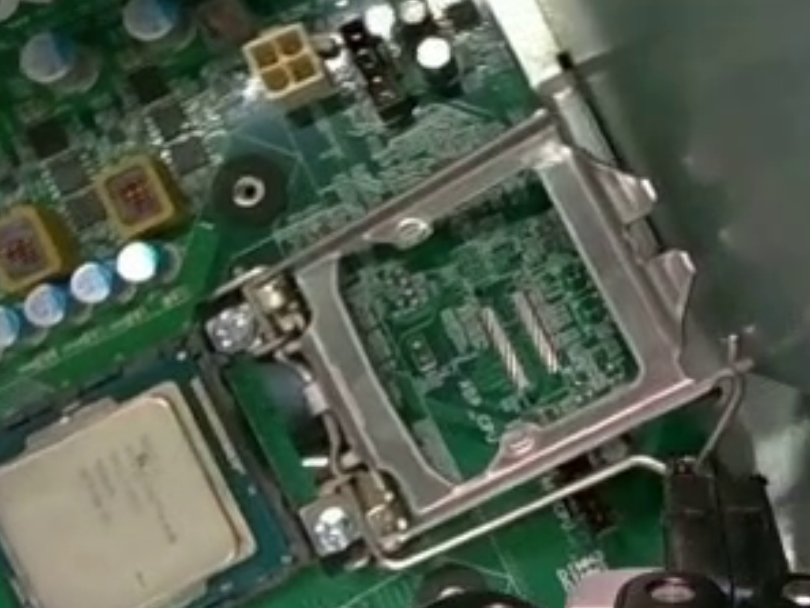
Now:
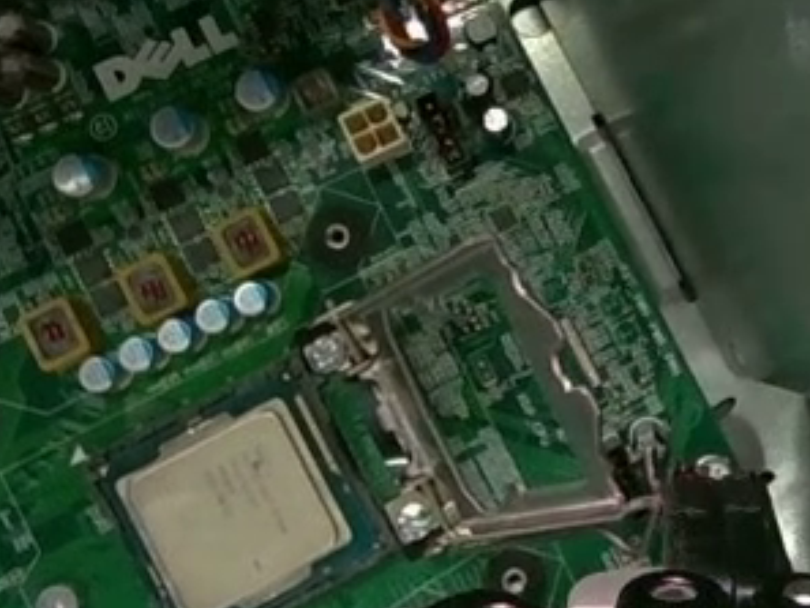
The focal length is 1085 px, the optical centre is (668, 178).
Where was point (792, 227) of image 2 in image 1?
[769, 167]
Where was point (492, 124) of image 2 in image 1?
[428, 57]
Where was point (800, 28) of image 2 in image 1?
out of view
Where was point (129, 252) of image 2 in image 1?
[1, 206]
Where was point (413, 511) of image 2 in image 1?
[332, 517]
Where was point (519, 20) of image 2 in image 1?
out of view
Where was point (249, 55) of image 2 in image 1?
out of view
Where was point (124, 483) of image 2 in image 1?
out of view
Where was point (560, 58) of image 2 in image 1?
out of view
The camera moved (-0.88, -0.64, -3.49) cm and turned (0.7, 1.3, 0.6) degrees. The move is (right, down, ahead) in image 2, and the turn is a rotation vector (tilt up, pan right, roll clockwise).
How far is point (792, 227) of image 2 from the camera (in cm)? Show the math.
In image 1: (769, 167)
Lens distortion: small
Corrected for the turn = (769, 167) rotated by (-0.7, -1.3, -0.6) degrees = (744, 179)
Disparity in x = 744 - 792 = -48 px
Pixels from centre = 744 - 668 = 76 px
Depth = (focal length × move right - pixels from centre × move ahead) / disparity = (1085 × (-0.88) - 76 × (-3.49)) / (-48) = (-954.8 - (-265.24)) / (-48) = -689.56 / (-48) = 14.4 cm
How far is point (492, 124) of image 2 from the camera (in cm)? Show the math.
In image 1: (428, 57)
Lens distortion: small
Corrected for the turn = (428, 57) rotated by (-0.7, -1.3, -0.6) degrees = (401, 72)
Disparity in x = 401 - 492 = -91 px
Pixels from centre = 401 - 668 = -267 px
Depth = (focal length × move right - pixels from centre × move ahead) / disparity = (1085 × (-0.88) - (-267) × (-3.49)) / (-91) = (-954.8 - 931.83) / (-91) = -1886.63 / (-91) = 20.7 cm
